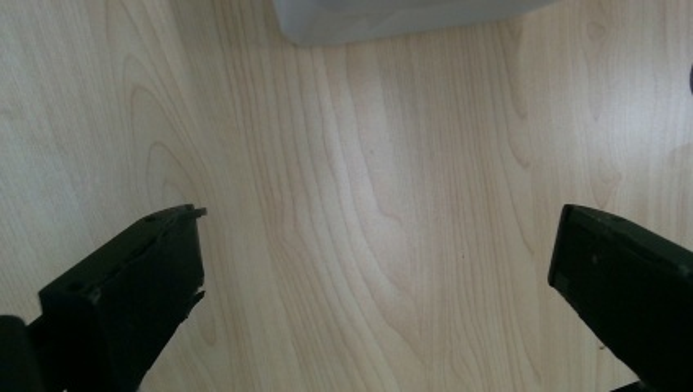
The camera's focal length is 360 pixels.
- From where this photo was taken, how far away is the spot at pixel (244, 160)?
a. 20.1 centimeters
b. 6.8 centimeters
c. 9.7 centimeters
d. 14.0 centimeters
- a.
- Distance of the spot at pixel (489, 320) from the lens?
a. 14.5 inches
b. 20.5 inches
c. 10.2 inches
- c.
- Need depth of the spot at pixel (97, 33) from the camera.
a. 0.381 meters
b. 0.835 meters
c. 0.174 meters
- c.
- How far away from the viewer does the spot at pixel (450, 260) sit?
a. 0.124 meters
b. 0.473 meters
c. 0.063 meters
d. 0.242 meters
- d.
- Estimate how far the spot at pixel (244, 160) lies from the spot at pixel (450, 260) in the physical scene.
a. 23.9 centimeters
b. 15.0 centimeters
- b.
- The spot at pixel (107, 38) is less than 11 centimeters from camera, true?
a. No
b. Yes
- a.
